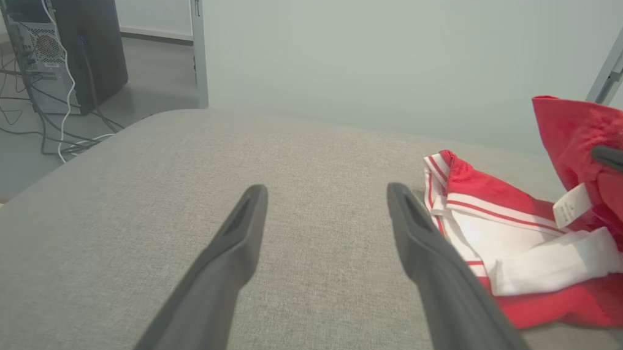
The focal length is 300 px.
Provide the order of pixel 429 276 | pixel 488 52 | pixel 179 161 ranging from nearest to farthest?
pixel 429 276 < pixel 179 161 < pixel 488 52

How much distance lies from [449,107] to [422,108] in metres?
0.067

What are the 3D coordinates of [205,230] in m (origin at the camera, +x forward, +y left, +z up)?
(0.259, 0.089, -0.046)

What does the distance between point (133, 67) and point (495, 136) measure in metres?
2.263

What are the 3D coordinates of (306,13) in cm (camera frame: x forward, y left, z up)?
(66.4, 1.1, 36.2)

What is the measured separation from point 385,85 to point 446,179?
0.493m

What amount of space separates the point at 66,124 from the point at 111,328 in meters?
1.414

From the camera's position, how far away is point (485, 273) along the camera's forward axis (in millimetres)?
209

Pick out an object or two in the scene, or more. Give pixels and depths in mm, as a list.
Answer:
- dark computer case (63, 47): 1050 mm
- garment (553, 255): 212 mm

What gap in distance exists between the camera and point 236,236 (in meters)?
0.076

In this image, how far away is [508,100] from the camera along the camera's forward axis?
698mm

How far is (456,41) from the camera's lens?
65.1cm

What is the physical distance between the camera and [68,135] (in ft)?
3.878

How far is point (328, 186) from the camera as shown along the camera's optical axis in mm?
323

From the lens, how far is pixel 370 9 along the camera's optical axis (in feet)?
2.109

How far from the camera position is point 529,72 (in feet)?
2.170

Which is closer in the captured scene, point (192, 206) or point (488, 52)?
point (192, 206)

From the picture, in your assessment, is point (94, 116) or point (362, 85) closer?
point (362, 85)
